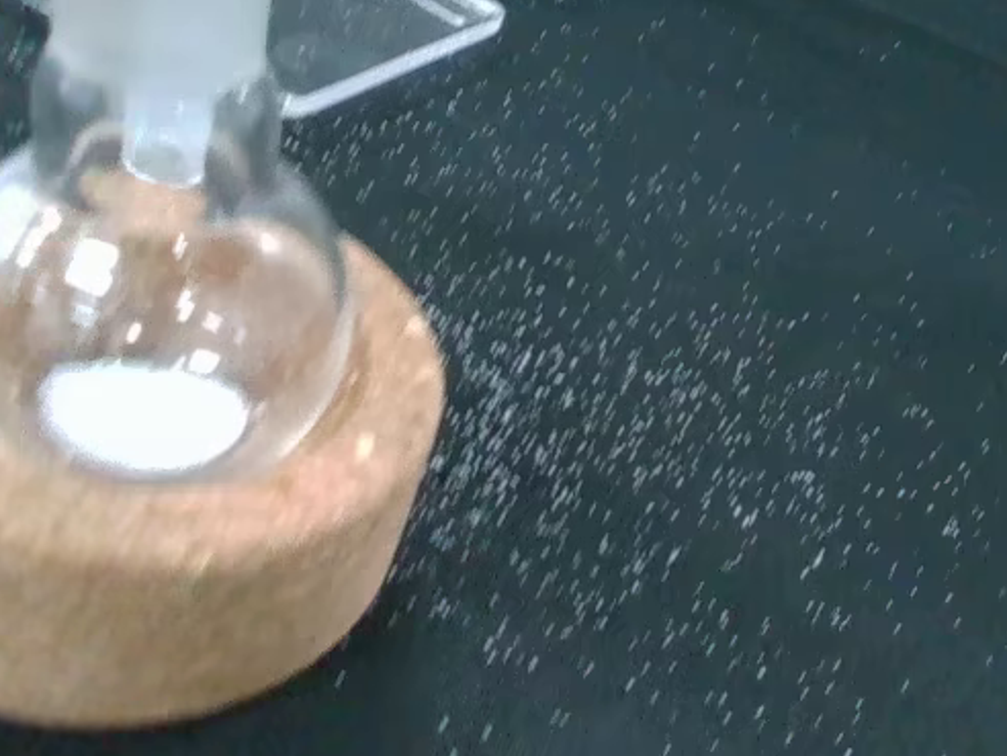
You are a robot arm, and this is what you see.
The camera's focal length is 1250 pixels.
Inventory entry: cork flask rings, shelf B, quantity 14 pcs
Could you tell me how far apart the little white powder at x=144, y=416 and the flask at x=160, y=308 really are? Answer in cm. Tell me briefly.
Roughly 1.3 cm.

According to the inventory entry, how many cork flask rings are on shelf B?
14 pcs

What would you say the width of the little white powder at x=144, y=416 is? Answer in cm. Tell me briefly.
1.3 cm, roughly.

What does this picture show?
A round-bottomed glass flask with white material inside rests on a cork-like ring, with white specks scattered over the dark surface beside it.

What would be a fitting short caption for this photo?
Glass flask beside scattered white specks

